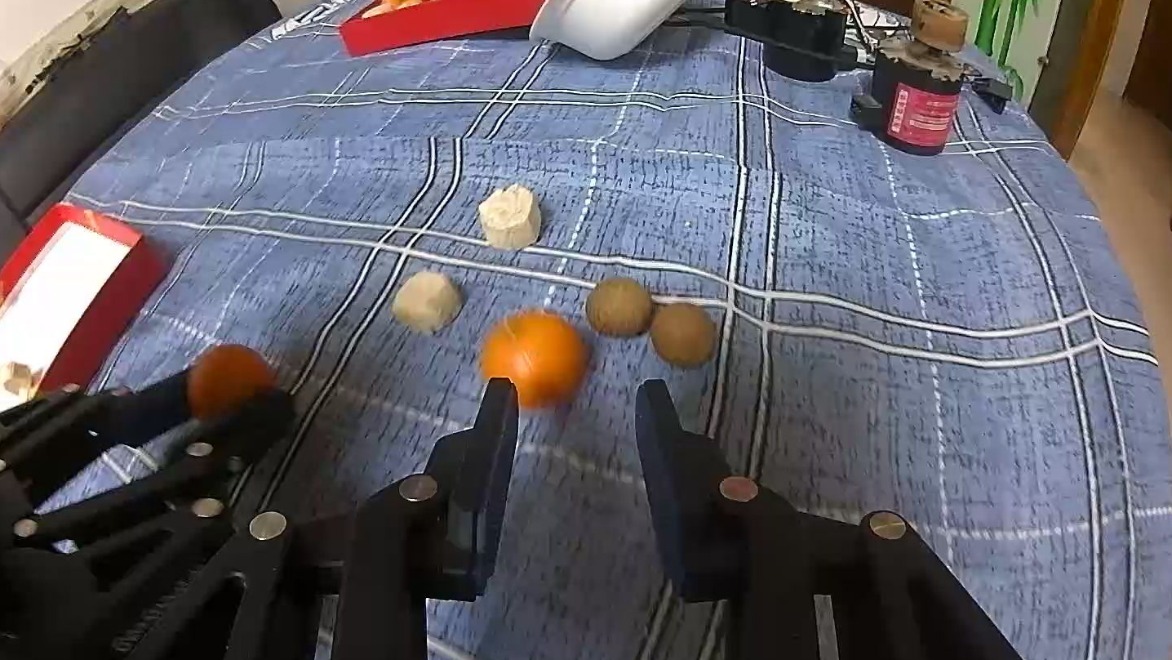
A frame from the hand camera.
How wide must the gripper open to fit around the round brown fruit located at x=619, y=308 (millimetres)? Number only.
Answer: 23
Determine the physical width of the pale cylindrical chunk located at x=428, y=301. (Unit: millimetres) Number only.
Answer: 24
